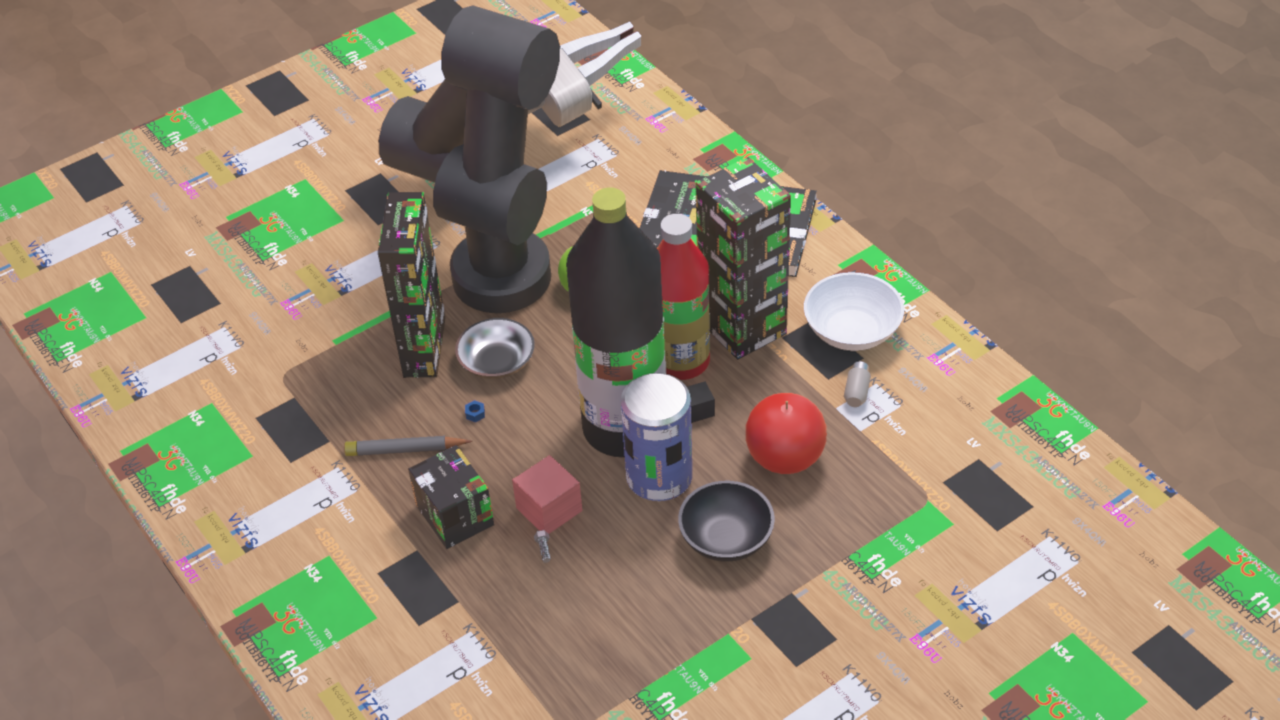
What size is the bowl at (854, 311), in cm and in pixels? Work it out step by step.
Actual span ≈ 10.3 cm
Edges: (805, 311), (903, 311)
Span in pixels = 903 - 805 = 98 px
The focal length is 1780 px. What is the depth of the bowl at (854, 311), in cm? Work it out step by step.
Depth = focal length * actual span / span in pixels = 1780 * 10.3 / 98 = 187.1 cm
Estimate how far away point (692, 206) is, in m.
2.016
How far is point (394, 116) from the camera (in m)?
1.977
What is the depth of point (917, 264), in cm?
294.6
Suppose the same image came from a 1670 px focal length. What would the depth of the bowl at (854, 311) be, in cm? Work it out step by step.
Depth = focal length * actual span / span in pixels = 1670 * 10.3 / 98 = 175.5 cm
